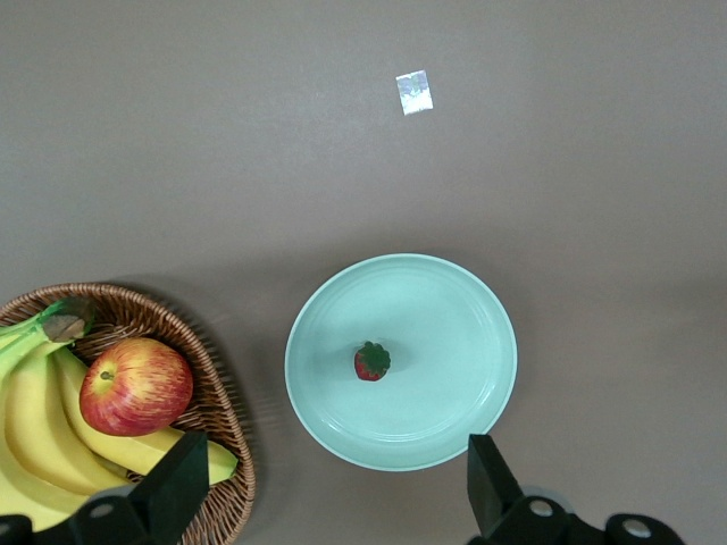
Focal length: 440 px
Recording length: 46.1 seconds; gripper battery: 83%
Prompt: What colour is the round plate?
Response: Pale turquoise

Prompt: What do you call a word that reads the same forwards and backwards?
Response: A palindrome

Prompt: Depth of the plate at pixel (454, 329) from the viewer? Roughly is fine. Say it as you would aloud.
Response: thirty-nine centimetres

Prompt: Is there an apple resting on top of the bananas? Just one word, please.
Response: Yes

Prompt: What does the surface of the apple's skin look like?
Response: It is red with yellowish streaks and mottling.

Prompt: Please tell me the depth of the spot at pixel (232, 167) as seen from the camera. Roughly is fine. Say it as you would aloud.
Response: thirty-five centimetres

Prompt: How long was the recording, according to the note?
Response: The recording was 46.1 seconds long.

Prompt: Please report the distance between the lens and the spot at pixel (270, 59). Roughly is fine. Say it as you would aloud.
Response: thirty-four centimetres

